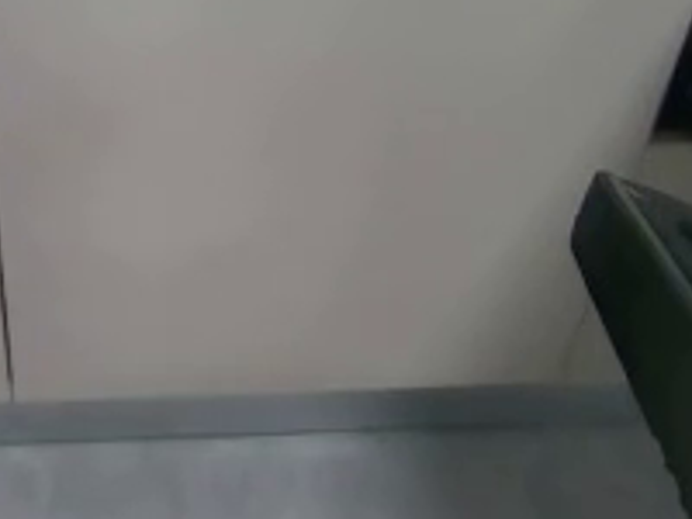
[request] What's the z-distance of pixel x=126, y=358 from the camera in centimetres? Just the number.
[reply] 80
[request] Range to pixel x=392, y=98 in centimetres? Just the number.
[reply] 70
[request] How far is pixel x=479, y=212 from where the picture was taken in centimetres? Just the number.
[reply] 78
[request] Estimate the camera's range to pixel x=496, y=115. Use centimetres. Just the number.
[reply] 73
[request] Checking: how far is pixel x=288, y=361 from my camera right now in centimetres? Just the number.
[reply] 84
